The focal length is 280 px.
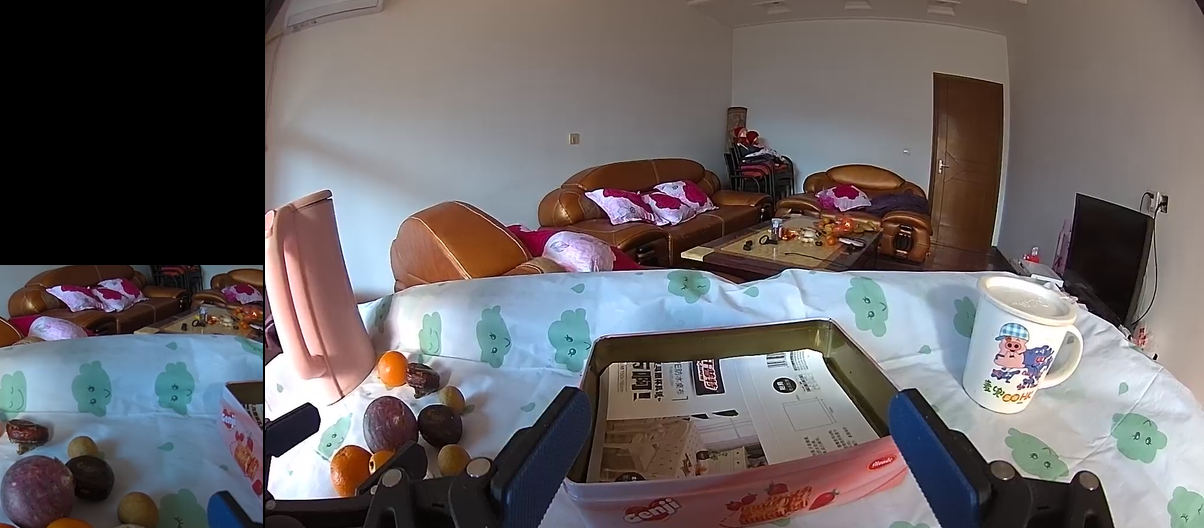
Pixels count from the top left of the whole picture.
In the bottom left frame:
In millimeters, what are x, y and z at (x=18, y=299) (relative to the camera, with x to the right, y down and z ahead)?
(-1032, -941, 2336)

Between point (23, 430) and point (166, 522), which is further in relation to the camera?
point (23, 430)

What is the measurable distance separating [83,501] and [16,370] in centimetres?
18.8

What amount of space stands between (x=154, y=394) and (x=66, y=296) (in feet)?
7.467

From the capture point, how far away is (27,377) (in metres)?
0.305

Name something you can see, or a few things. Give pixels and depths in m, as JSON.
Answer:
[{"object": "purple passion fruit", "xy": [38, 492], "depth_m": 0.149}]

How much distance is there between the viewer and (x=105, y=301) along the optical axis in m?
2.545

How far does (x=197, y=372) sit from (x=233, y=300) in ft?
11.230

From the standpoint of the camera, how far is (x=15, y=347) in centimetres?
34.0

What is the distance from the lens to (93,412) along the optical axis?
0.990 feet

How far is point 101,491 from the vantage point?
191 mm

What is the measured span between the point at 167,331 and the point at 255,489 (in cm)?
165.3

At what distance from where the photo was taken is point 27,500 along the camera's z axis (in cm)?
14.6

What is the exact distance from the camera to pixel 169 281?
3880 mm

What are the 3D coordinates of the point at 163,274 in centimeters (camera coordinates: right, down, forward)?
(52.7, -183.6, 388.0)

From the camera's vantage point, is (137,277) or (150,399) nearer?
(150,399)

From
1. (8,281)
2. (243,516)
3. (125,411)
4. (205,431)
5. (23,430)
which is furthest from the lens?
(8,281)

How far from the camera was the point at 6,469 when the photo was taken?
224mm
